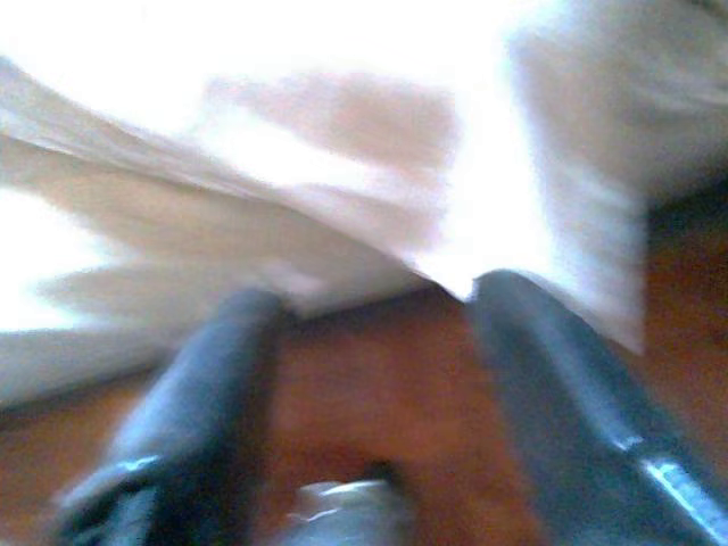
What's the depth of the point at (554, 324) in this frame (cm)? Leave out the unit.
7.2

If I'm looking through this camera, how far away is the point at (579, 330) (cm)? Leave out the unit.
6.9

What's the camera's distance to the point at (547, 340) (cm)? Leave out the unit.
7.1

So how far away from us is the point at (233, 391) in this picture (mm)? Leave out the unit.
65

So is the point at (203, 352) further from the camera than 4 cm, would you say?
yes

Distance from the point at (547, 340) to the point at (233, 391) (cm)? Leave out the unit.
4.7

